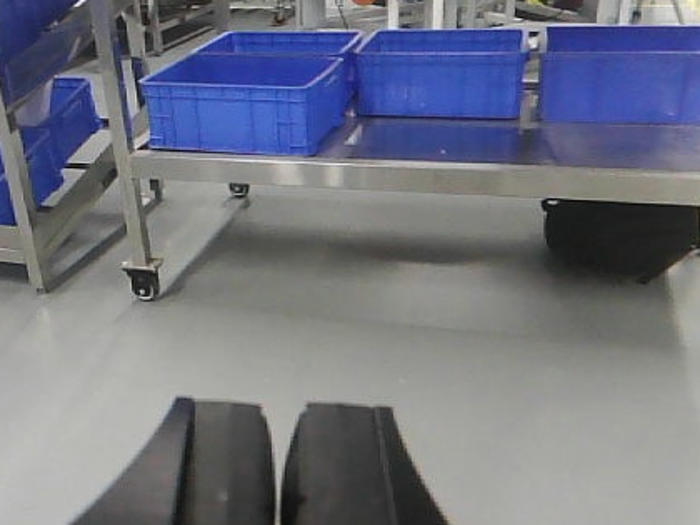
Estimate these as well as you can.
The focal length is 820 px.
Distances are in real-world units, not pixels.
Distance, point (100, 330) to point (95, 297)? Tell me briefly.
About 0.17 m.
Distance, point (210, 269) to point (475, 304)? Tell me briefly.
About 0.68 m.
Distance, point (324, 427) to point (0, 195)? Tell me briefly.
About 2.04 m.
From where this photo was taken, how far away is point (475, 304)? Tell me briefly.
About 1.96 m.
From the camera, how far is point (324, 427)? Tell me briefly.
0.11 m.
What's the camera's distance to point (210, 269)? Tell me briefly.
Close to 2.14 m.
Please verify whether the lens is less than 4.8 m from point (407, 97). Yes or no?
yes
